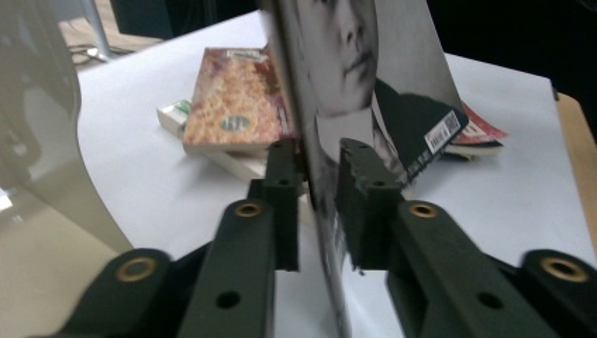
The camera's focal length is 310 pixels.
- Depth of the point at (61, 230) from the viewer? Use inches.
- The point at (61, 230) sits about 7.5 in away.
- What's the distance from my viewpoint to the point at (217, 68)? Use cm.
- 30.7 cm.
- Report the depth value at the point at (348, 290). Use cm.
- 17.5 cm or so.
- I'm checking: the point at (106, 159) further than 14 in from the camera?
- no
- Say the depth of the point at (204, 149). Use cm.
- 21.6 cm.
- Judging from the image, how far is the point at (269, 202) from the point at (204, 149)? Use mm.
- Just about 150 mm.
